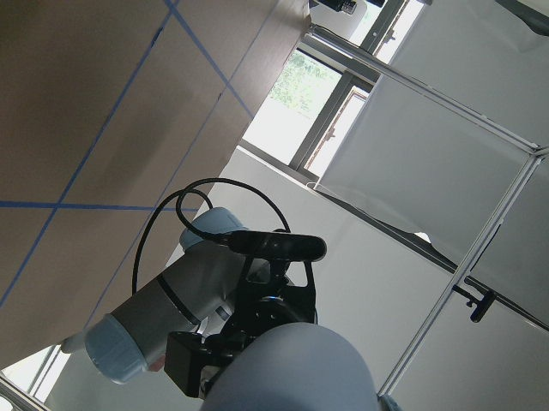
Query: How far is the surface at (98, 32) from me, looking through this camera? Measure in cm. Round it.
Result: 55 cm
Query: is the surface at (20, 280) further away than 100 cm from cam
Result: nope
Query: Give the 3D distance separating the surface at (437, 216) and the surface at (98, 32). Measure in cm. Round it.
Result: 240 cm
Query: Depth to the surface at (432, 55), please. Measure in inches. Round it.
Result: 102 in
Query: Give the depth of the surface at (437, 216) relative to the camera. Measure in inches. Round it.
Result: 101 in
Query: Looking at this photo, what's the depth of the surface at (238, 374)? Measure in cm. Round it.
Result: 19 cm
